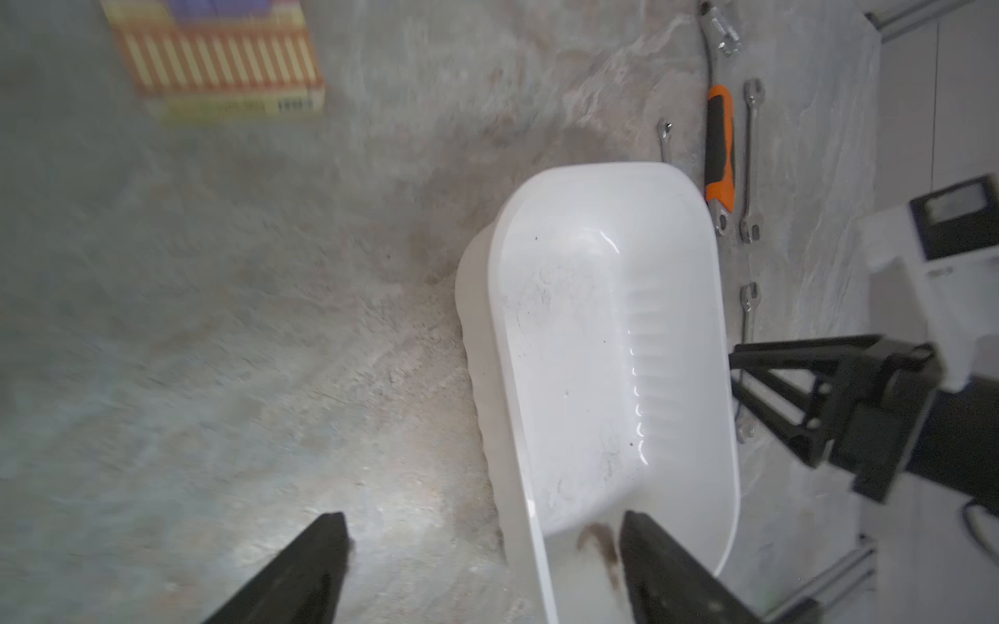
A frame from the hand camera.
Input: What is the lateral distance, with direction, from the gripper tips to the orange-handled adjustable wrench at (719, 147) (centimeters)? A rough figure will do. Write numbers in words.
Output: right nineteen centimetres
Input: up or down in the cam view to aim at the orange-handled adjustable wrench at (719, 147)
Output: up
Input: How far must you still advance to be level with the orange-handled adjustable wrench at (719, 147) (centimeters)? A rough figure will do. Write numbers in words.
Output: twenty-six centimetres
